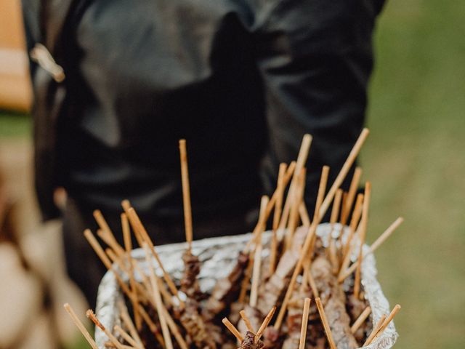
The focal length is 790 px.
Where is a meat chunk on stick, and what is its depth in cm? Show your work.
Pixel: (281, 273)
Endpoints: (261, 312), (305, 227)
Apparent size = sqrt((305 - 261)^2 + (312 - 227)^2) = 96 px
True size ≈ 7.5 cm
Depth = focal length * true size / apparent size = 790 * 7.5 / 96 = 61.7 cm
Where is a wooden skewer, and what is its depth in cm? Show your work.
Pixel: (317, 222)
Endpoints: (274, 326), (364, 129)
Apparent size = sqrt((364 - 274)^2 + (326 - 129)^2) = 217 px
True size ≈ 17.0 cm
Depth = focal length * true size / apparent size = 790 * 17.0 / 217 = 61.9 cm
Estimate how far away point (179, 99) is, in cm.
79.0
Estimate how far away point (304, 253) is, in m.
0.603
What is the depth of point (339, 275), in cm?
64.2
